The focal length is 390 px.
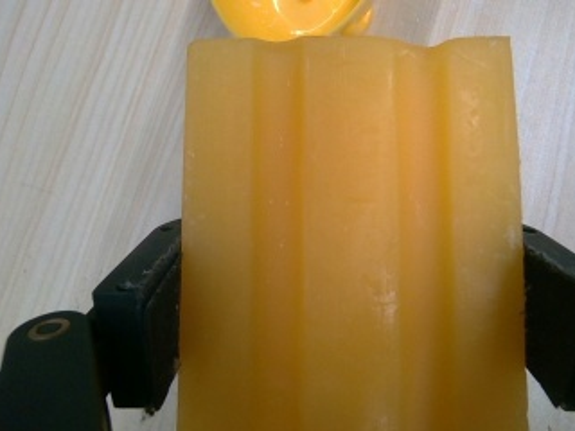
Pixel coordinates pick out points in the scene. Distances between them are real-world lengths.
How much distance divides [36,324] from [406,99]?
0.258 feet

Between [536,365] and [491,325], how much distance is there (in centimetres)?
1.4

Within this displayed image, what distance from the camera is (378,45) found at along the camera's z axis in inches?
3.05

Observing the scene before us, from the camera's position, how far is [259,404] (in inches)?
2.95

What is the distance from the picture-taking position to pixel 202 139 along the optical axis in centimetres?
8.0

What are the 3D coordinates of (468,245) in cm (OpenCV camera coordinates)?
(3.5, 0.6, 7.4)

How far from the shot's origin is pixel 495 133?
0.075 m

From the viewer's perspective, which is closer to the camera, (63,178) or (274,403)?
(274,403)

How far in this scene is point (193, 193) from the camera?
0.080 m

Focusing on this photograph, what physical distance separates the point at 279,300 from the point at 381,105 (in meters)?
0.043

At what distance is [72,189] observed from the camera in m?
0.204

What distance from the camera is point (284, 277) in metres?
0.076

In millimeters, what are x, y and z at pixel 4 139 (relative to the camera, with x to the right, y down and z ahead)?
(-150, -41, 213)

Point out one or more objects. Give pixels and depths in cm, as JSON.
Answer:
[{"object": "orange block", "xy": [349, 243], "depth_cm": 7.5}]

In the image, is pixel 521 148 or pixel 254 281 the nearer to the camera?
pixel 254 281

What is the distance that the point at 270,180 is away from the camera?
78mm

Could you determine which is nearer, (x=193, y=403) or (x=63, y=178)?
(x=193, y=403)

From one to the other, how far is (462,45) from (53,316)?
9.2 cm
